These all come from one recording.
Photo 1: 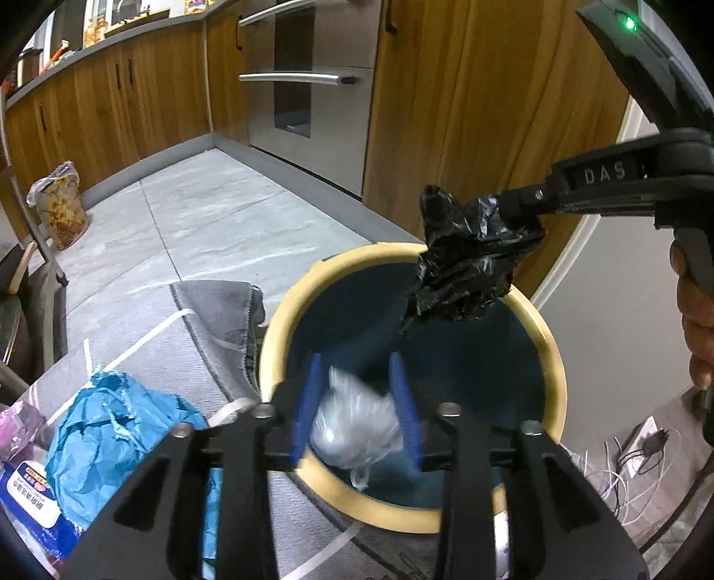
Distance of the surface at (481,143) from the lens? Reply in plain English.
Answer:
About 355 mm from the camera.
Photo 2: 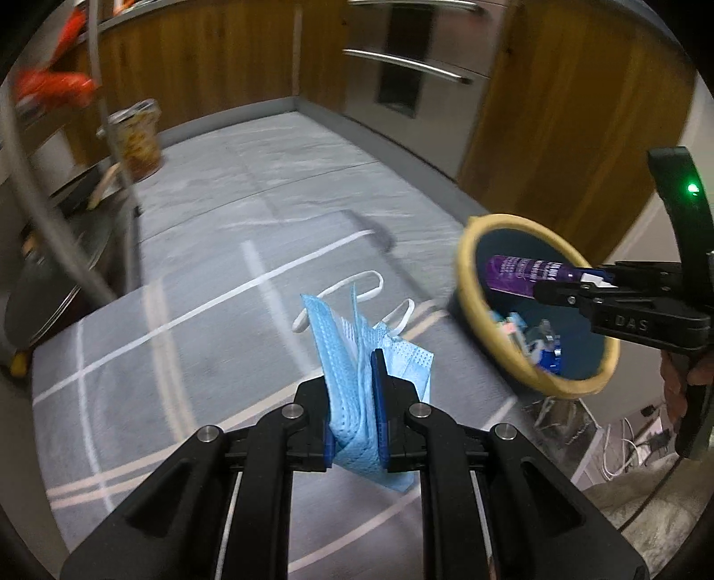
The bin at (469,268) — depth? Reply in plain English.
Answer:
The camera is 262 mm from the bin at (469,268).
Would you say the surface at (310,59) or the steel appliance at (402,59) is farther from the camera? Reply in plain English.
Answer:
The surface at (310,59) lies farther out.
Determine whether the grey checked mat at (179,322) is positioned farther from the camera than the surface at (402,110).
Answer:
No
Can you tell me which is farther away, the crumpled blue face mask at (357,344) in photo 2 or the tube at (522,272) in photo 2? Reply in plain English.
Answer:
The tube.
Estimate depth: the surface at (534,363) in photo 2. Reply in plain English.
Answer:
Around 201 mm.
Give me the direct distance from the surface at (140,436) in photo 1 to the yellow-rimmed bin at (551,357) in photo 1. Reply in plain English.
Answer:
I get 350 mm.
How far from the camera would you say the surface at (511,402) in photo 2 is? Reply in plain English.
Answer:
About 209 mm from the camera.
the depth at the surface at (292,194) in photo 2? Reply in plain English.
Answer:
The camera is 757 mm from the surface at (292,194) in photo 2.
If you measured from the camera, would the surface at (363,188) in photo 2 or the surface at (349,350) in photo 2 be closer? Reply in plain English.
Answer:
Closer: the surface at (349,350) in photo 2
